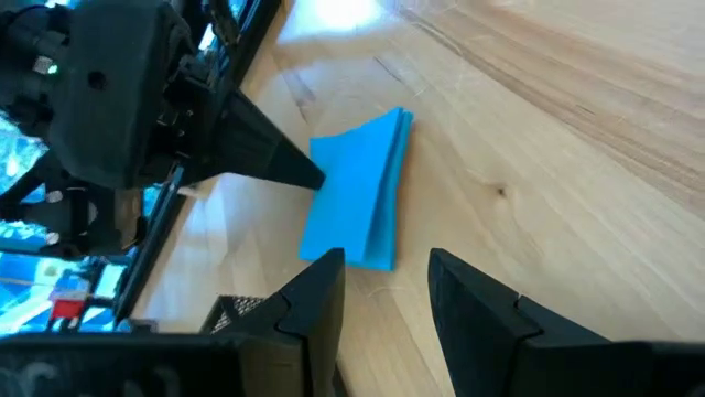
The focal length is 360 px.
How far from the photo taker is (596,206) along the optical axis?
103 millimetres

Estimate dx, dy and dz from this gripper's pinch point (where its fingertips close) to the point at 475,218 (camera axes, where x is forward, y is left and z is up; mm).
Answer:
(23, -34, 13)

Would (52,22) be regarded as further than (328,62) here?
No

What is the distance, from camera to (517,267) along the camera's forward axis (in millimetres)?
117

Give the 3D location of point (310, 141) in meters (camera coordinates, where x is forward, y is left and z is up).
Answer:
(0.244, 0.031, 0.042)

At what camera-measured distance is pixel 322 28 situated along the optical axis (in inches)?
10.79

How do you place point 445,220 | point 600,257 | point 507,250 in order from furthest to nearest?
point 445,220 → point 507,250 → point 600,257

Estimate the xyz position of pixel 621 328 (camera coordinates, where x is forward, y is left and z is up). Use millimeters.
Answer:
(92, -69, -33)

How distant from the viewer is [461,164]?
0.14m

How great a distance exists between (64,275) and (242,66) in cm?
232.8

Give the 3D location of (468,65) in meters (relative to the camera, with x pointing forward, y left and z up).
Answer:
(0.152, -0.048, 0.059)

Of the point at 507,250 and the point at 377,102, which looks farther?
the point at 377,102

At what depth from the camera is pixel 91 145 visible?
4.35 inches

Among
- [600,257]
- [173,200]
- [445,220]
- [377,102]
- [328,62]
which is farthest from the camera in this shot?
[173,200]

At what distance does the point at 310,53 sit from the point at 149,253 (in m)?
0.43

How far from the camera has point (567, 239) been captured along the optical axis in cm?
10.7

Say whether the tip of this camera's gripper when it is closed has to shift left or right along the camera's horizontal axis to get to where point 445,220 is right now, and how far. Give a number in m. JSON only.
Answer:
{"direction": "right", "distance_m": 0.026}

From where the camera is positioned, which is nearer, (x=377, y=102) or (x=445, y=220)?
(x=445, y=220)

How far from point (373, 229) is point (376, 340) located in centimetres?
4.9

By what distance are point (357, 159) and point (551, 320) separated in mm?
138

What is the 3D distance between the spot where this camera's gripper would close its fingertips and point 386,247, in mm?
50

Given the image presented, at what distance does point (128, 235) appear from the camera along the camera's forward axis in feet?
0.64

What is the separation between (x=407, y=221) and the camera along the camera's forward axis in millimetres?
160

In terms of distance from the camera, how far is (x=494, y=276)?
4.80 inches

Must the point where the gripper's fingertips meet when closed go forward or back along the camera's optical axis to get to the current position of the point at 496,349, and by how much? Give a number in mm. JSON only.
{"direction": "back", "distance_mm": 45}

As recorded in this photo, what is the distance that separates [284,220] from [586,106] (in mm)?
191
